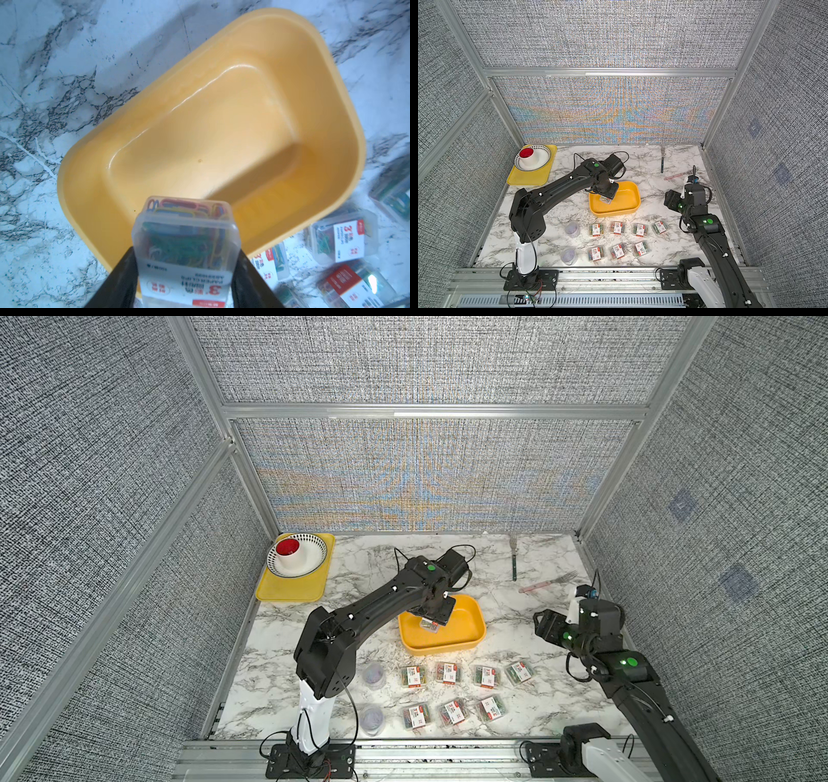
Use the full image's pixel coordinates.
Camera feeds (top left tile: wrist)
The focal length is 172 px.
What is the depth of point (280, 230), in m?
0.155
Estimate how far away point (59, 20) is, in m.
0.175
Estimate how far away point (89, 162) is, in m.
0.177
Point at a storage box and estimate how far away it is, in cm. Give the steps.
Pixel: (329, 87)
Edges: (93, 253), (339, 75)
Span in pixels = √((339 − 93)² + (253 − 75)²) = 304 px
Real span ≈ 24.4 cm
Distance = focal length × real span / span in pixels = 172 × 24.4 / 304 = 13.8 cm
